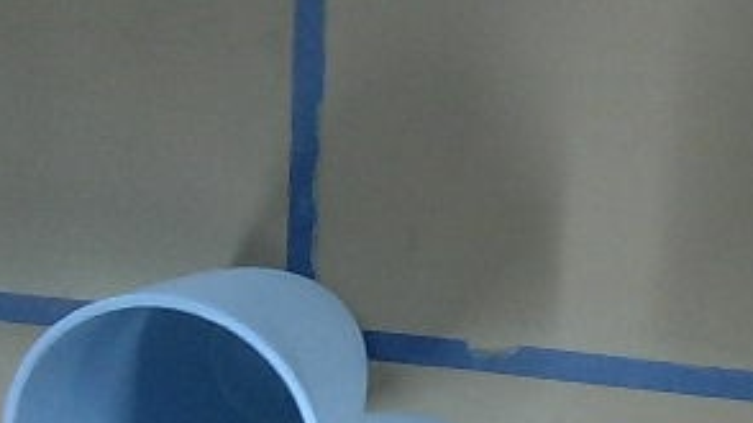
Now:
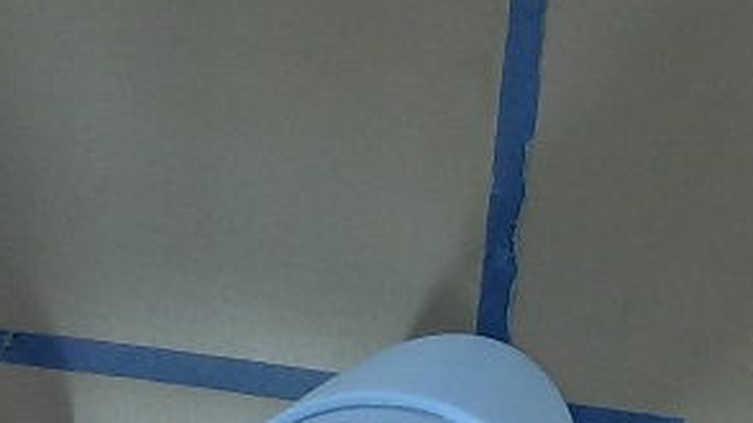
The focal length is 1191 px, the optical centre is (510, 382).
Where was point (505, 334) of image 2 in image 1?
[310, 269]
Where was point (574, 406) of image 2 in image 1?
[370, 332]
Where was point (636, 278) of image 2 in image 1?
[418, 219]
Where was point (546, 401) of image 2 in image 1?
[343, 330]
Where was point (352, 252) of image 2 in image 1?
[176, 203]
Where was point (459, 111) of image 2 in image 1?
[260, 79]
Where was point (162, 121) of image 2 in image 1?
[8, 94]
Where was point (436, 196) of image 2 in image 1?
[245, 152]
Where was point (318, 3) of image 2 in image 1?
out of view
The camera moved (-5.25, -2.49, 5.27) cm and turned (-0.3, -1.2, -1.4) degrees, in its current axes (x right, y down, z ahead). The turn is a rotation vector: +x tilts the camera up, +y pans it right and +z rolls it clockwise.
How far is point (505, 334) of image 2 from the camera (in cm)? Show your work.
Same point in image 1: (310, 269)
Lens distortion: small
Without the rotation = (310, 269) rotated by (0.3, 1.2, 1.4) degrees = (338, 259)
Parallax in x = 338 - 505 = -167 px
Pixels from centre = 338 - 510 = -172 px
Depth = (focal length · move right - pixels from centre · move ahead) / parallax = (1191 · (-5.25) - (-172) · 5.27) / (-167) = (-6252.75 - (-906.44)) / (-167) = -5346.31 / (-167) = 32.0 cm
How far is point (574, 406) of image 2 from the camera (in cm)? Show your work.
Same point in image 1: (370, 332)
Lens distortion: small
Without the rotation = (370, 332) rotated by (0.3, 1.2, 1.4) degrees = (397, 323)
Parallax in x = 397 - 574 = -177 px
Pixels from centre = 397 - 510 = -113 px
Depth = (focal length · move right - pixels from centre · move ahead) / parallax = (1191 · (-5.25) - (-113) · 5.27) / (-177) = (-6252.75 - (-595.51)) / (-177) = -5657.24 / (-177) = 32.0 cm
